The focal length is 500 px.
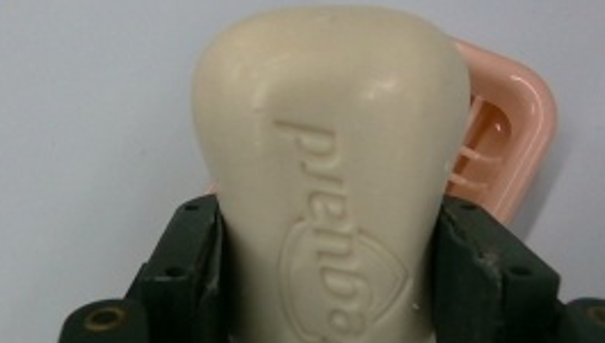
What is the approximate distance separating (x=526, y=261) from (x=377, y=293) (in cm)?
2.2

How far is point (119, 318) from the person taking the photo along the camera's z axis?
65mm

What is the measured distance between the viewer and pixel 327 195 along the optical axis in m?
0.074

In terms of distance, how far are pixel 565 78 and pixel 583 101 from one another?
0.035 ft

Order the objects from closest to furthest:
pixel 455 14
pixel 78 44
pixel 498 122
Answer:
1. pixel 498 122
2. pixel 455 14
3. pixel 78 44

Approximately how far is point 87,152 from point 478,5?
6.89 inches

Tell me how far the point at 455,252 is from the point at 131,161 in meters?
0.166

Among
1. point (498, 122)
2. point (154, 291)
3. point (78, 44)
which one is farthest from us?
point (78, 44)

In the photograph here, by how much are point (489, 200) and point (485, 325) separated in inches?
3.09

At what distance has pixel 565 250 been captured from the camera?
16.2 cm

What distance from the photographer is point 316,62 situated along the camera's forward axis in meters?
0.072

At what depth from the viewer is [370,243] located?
76mm

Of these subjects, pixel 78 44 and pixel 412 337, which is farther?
pixel 78 44

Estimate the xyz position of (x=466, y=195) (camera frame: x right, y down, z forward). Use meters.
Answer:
(0.053, 0.008, 0.161)

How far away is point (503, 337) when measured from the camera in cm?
6.8

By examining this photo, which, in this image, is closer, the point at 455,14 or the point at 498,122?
the point at 498,122

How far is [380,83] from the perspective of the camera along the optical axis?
0.236ft

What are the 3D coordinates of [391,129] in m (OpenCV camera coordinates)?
(0.013, -0.006, 0.073)

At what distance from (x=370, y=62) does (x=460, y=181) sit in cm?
10.1

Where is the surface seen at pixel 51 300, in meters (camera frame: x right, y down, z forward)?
(-0.104, 0.053, 0.198)

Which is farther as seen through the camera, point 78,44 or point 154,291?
point 78,44

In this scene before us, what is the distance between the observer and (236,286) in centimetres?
8.2

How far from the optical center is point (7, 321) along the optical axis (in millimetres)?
199
